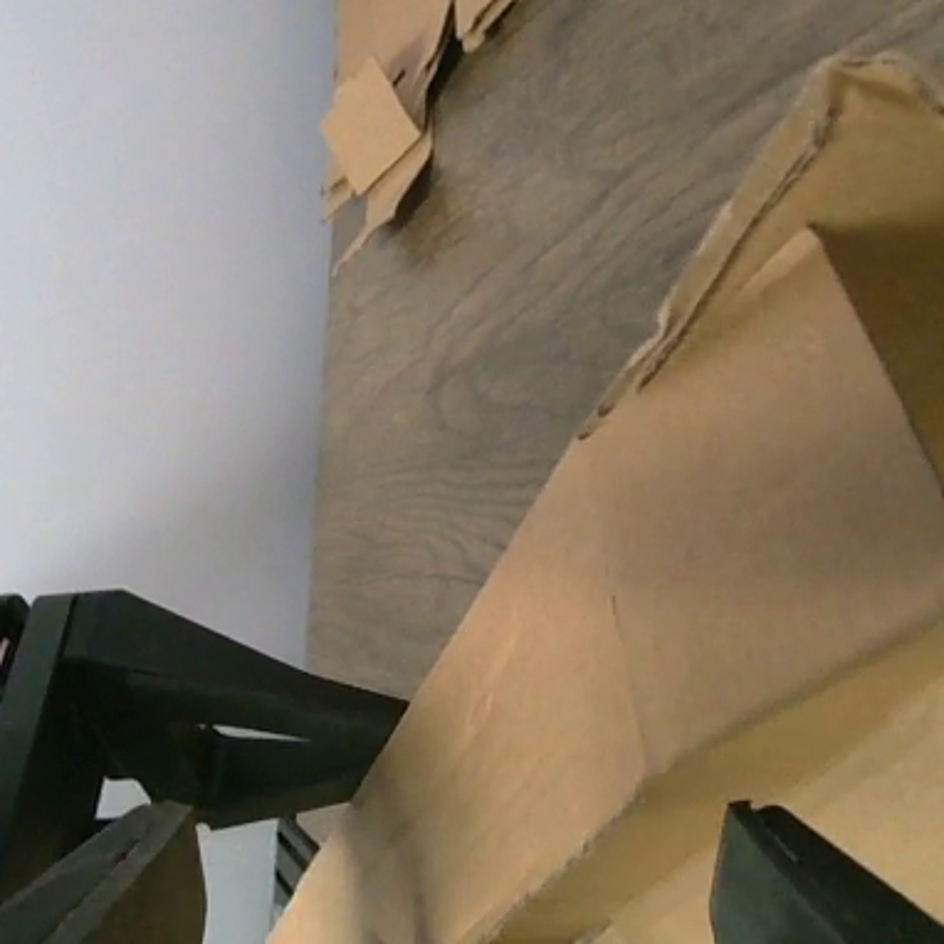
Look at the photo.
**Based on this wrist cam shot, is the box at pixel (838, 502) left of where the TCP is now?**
no

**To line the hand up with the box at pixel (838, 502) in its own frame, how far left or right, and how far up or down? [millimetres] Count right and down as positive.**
[35, -35]

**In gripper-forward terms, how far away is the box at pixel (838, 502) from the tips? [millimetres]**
10

